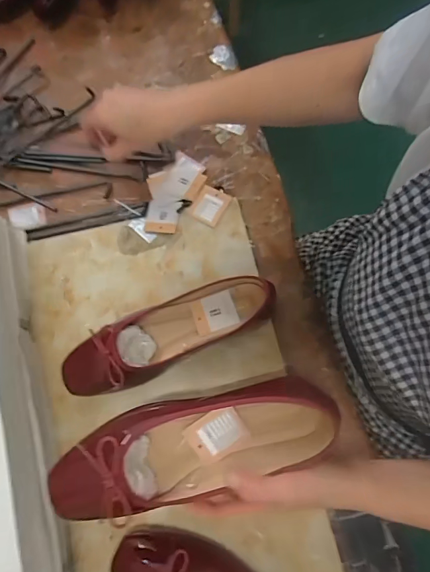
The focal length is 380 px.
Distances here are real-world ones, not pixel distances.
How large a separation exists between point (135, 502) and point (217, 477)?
0.072 meters

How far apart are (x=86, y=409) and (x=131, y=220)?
24.6cm

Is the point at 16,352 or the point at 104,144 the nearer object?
the point at 16,352

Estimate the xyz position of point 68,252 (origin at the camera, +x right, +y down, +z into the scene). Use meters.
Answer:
(-0.194, -0.044, 0.498)

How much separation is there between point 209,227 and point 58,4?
0.452 metres

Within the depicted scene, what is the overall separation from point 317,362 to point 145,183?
333mm

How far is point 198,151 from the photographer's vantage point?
54.8 cm

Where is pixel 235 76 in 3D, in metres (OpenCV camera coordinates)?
(0.023, -0.229, 0.413)

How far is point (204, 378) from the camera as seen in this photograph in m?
0.457

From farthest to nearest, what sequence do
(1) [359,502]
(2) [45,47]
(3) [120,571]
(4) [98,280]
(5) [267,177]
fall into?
1. (2) [45,47]
2. (5) [267,177]
3. (4) [98,280]
4. (3) [120,571]
5. (1) [359,502]

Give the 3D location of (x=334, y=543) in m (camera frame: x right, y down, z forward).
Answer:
(0.131, 0.283, 0.414)

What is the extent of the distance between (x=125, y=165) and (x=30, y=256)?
7.12 inches

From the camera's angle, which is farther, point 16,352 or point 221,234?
point 221,234

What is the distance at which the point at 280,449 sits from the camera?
1.144ft

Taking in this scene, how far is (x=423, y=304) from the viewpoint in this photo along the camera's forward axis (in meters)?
0.290

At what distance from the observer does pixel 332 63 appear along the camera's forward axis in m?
0.394

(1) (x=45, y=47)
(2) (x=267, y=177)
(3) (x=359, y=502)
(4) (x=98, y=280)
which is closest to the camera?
(3) (x=359, y=502)

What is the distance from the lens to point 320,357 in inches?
18.41

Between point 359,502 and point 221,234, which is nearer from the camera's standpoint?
point 359,502

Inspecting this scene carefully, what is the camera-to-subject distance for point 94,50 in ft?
2.013

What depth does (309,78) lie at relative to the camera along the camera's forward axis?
40.6 cm

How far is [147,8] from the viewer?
0.631 m

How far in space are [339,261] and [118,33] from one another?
51.7 cm
